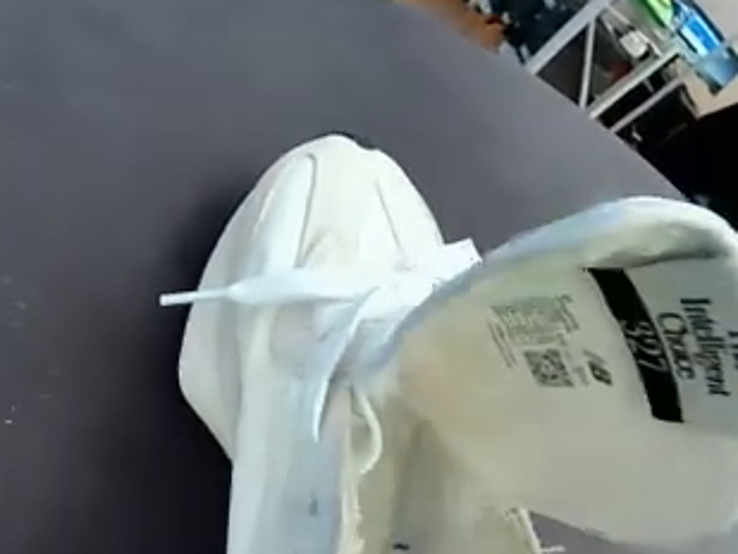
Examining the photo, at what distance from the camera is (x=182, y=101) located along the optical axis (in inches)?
9.50

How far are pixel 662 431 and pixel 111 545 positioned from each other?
17.3 cm

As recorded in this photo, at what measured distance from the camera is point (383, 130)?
30.3 cm

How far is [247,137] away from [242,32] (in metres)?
0.094

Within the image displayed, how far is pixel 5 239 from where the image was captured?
0.169 metres

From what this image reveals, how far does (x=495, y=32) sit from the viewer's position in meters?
1.842

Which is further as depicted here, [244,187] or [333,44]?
[333,44]

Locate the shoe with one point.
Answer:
(302, 528)

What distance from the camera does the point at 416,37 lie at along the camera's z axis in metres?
0.384

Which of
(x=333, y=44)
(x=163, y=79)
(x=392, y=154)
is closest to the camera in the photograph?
(x=163, y=79)

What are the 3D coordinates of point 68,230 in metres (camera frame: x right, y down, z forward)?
(-0.122, -0.025, 0.184)

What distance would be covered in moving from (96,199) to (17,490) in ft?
0.416

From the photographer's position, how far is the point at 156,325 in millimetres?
186

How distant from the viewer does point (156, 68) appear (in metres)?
0.244

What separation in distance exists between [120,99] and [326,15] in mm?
180

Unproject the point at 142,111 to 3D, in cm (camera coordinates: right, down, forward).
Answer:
(-10.6, -8.9, 22.7)

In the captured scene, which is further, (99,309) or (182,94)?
(182,94)

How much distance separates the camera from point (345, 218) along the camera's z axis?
0.168m
